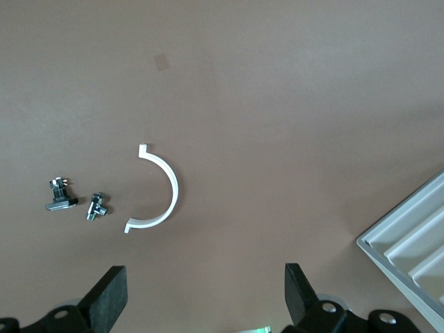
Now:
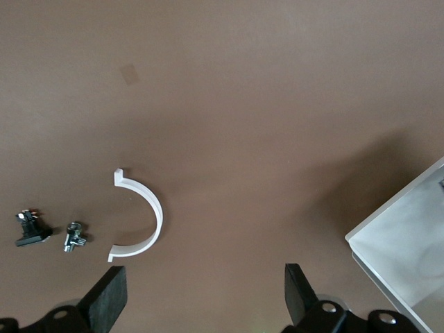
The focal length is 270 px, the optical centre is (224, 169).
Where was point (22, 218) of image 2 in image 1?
[55, 184]
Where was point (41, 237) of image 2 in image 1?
[69, 203]
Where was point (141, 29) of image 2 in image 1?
[174, 25]
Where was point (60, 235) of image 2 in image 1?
[84, 205]
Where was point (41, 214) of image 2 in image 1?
[70, 184]
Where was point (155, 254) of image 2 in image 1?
[167, 229]
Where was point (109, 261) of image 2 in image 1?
[125, 232]
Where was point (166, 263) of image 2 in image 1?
[177, 240]
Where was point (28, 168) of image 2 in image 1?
[67, 139]
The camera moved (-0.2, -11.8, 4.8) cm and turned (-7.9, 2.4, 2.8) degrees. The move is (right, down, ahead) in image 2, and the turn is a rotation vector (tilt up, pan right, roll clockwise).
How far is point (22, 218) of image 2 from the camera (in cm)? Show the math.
Match in image 1: (55, 184)
Lens distortion: small
Without the rotation = (55, 184) rotated by (7.9, -2.4, -2.8) degrees = (39, 155)
Parallax in y = 155 - 218 = -63 px
Pixels from centre = 155 - 169 = -14 px
Depth = (focal length * move down - pixels from centre * move ahead) / parallax = (270 * (-11.8) - (-14) * 4.8) / (-63) = (-3186 - (-67.2)) / (-63) = -3118.8 / (-63) = 49.5 cm
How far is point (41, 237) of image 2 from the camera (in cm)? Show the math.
Match in image 1: (69, 203)
Lens distortion: small
Without the rotation = (69, 203) rotated by (7.9, -2.4, -2.8) degrees = (56, 174)
Parallax in y = 174 - 237 = -63 px
Pixels from centre = 174 - 169 = 5 px
Depth = (focal length * move down - pixels from centre * move ahead) / parallax = (270 * (-11.8) - 5 * 4.8) / (-63) = (-3186 - 24) / (-63) = -3210 / (-63) = 51.0 cm
